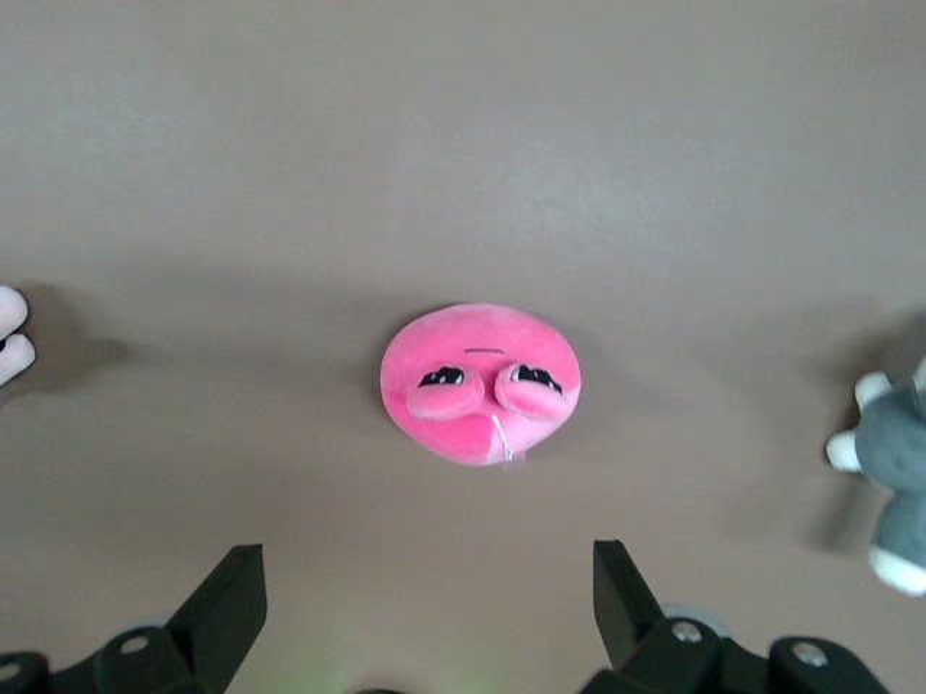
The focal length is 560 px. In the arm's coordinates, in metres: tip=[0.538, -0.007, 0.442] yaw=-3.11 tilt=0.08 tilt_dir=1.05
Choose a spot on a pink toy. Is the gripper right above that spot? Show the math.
Pink toy: at (481, 379)
Going straight down, the gripper lands at: (465, 351)
Offset right in the picture ≈ 0.013 m
Offset up in the picture ≈ -0.016 m
Picture right, in the arm's axes = (cos(yaw), sin(yaw)) = (cos(-3.11), sin(-3.11)) = (-1.000, -0.032)
Picture up, in the arm's axes = (-sin(yaw), cos(yaw)) = (0.032, -1.000)
Move = offset right × picture right + offset up × picture up = 0.013 × (-1.000, -0.032) + (-0.016) × (0.032, -1.000) = (-0.014, 0.016) m
New position = tip + move = (0.538, -0.007) + (-0.014, 0.016) = (0.524, 0.009) m
Distance to move = √((-0.014)² + 0.016²) = 0.021 m
Lined up (within 0.02 m)? 0.021 ≥ 0.02, so no
